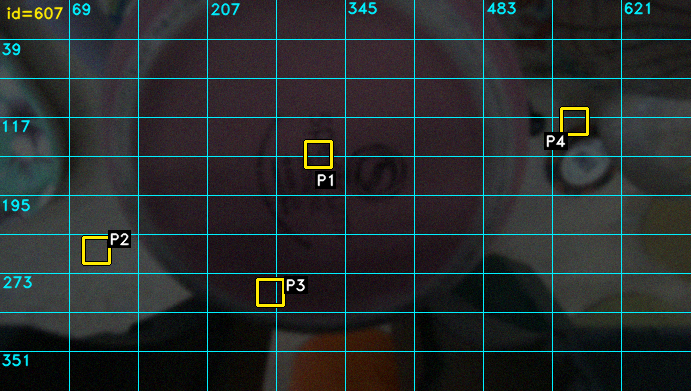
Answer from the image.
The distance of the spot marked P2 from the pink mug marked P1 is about 7.6 inches.
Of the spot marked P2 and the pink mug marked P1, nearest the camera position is the pink mug marked P1.
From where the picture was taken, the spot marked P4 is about 7.1 inches away.
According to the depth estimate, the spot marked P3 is 3.4 inches from the camera.
